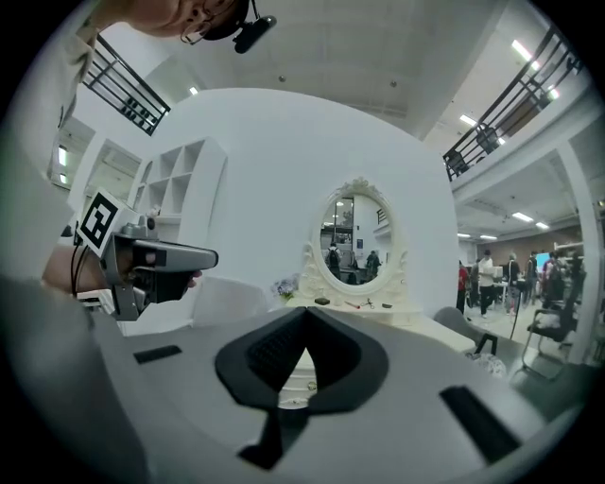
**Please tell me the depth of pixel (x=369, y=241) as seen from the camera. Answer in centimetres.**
81.9

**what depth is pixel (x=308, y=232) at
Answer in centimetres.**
85.8

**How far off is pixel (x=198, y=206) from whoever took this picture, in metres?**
0.855

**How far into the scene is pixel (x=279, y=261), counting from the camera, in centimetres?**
86.3

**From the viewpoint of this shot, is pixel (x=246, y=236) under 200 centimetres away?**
Yes.

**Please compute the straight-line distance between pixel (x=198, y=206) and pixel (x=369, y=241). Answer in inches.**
45.4

